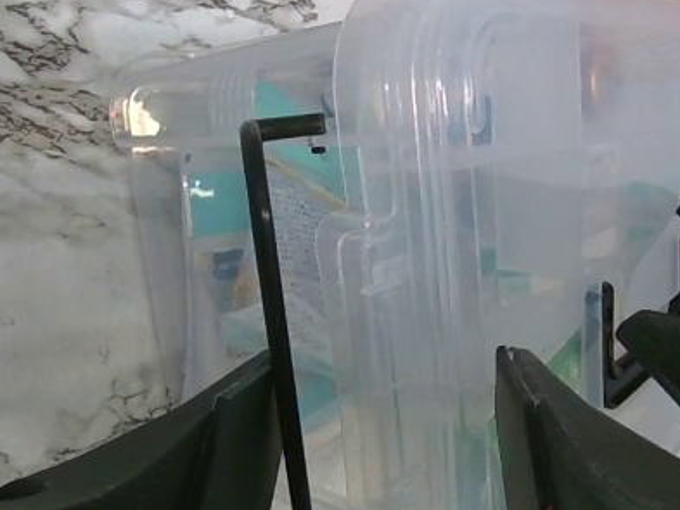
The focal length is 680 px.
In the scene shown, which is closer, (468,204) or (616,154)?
(468,204)

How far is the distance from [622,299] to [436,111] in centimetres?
10.4

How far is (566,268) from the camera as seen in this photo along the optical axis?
0.563ft

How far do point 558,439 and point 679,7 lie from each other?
7.66 inches

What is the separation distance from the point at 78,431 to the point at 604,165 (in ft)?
0.59

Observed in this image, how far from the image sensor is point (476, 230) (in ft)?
0.46

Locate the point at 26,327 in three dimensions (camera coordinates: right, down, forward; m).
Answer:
(-0.091, 0.021, 0.208)

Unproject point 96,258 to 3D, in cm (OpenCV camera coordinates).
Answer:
(-7.5, 0.1, 22.2)

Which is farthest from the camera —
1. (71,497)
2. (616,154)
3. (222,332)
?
(222,332)

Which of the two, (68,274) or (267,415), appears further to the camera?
(68,274)

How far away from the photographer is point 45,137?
0.684 feet

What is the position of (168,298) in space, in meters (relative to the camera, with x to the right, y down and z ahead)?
(-0.058, 0.015, 0.240)

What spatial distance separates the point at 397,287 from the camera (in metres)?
0.14

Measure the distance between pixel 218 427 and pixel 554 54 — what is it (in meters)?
0.12

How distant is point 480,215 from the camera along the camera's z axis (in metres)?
0.14

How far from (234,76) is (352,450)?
10.0 cm

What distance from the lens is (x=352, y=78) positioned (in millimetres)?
135

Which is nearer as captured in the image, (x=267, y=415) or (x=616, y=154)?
(x=267, y=415)

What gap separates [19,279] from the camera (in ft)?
0.68

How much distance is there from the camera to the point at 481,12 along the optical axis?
0.449 ft

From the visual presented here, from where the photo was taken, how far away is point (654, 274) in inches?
8.55

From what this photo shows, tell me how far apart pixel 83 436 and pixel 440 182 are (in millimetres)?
152

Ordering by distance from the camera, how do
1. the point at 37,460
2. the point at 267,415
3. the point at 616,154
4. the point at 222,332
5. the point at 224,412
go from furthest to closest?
the point at 222,332 > the point at 37,460 > the point at 616,154 > the point at 267,415 > the point at 224,412
